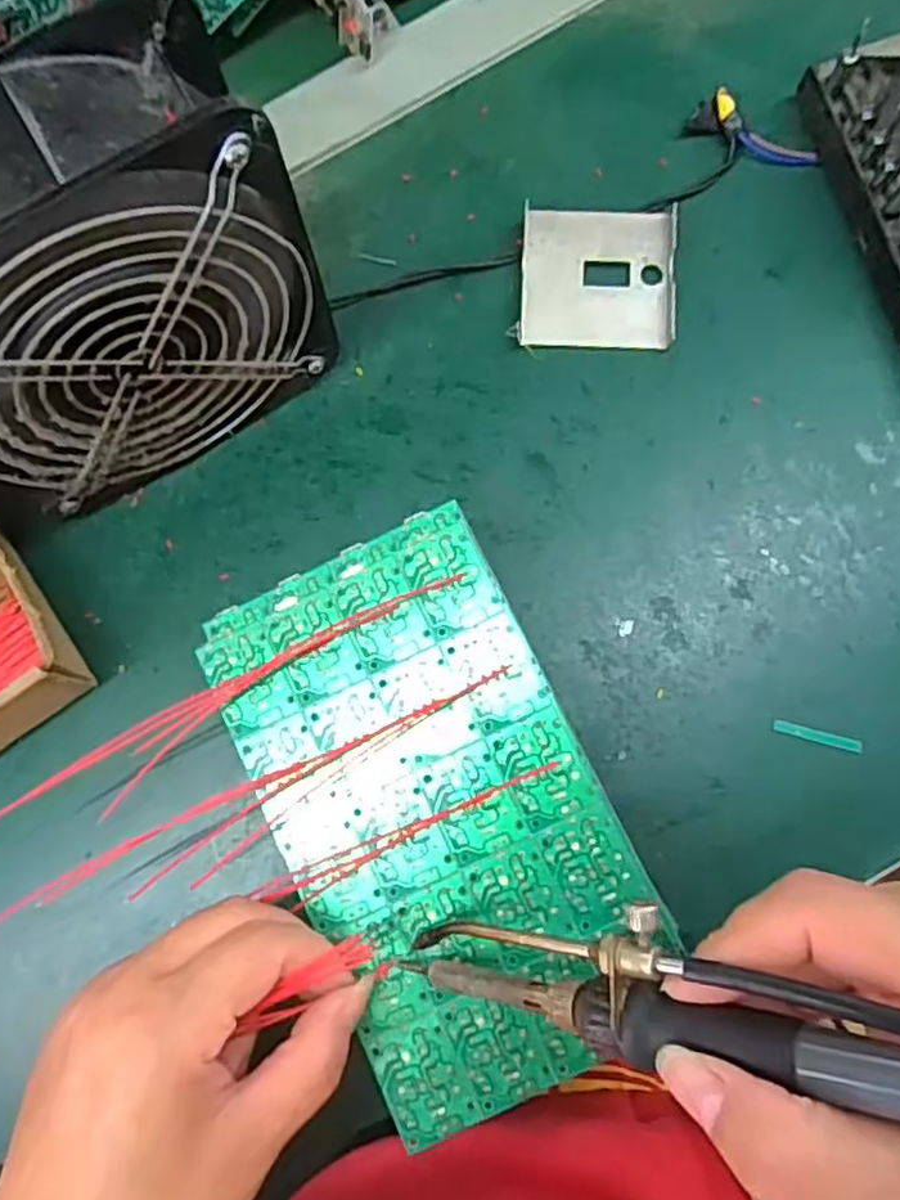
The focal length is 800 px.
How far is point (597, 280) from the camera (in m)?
0.355
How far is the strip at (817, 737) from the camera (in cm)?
32.9
